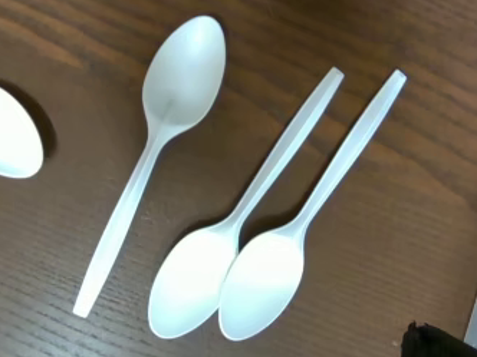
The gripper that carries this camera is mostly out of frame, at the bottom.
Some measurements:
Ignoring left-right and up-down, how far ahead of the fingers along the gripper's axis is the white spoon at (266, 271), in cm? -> 12.5 cm
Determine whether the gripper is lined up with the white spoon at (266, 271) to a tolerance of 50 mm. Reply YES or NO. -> NO
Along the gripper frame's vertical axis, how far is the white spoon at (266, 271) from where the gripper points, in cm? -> down by 7.3 cm
